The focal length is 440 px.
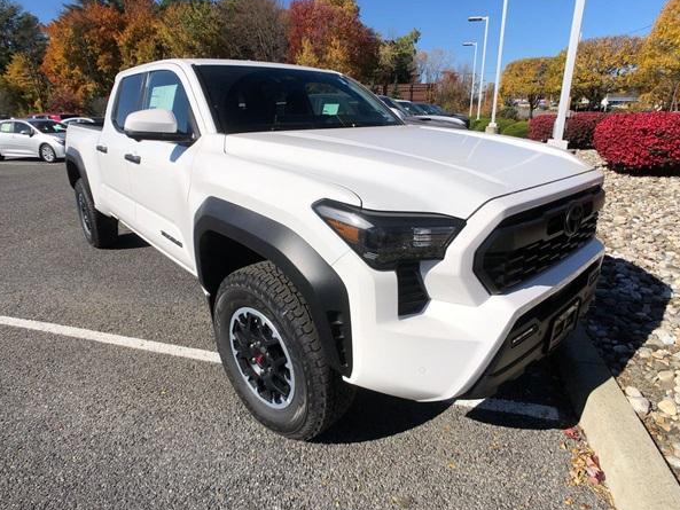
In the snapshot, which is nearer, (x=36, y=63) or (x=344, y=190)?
(x=344, y=190)

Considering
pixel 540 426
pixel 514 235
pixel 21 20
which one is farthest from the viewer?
pixel 21 20

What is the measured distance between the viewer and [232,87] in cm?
268

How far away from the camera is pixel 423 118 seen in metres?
4.04

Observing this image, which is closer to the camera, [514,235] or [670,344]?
[514,235]

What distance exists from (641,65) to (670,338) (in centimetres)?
2697

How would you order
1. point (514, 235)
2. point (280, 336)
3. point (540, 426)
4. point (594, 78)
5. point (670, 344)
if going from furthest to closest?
point (594, 78) → point (670, 344) → point (540, 426) → point (280, 336) → point (514, 235)

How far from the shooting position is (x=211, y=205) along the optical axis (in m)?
2.14

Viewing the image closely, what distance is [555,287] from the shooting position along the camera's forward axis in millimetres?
1799

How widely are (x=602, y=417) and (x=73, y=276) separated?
4424 mm

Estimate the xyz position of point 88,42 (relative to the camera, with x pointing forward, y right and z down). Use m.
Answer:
(40.23, -22.99, -19.42)

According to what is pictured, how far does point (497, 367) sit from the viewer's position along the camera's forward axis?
1649 mm

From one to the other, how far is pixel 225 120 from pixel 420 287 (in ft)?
5.03

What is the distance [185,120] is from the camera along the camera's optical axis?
2.64 metres

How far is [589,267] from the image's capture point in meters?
2.11

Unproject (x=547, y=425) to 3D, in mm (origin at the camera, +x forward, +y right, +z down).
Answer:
(2316, 1075, 884)

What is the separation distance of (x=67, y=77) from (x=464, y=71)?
46.3 meters

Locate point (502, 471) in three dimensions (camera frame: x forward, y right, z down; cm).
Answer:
(203, 74, 98)

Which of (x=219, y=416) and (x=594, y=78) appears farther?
(x=594, y=78)

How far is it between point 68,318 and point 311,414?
2492 mm

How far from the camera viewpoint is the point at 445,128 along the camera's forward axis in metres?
3.09

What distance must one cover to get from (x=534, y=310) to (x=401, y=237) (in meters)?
0.63

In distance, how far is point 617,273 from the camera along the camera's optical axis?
12.6 feet
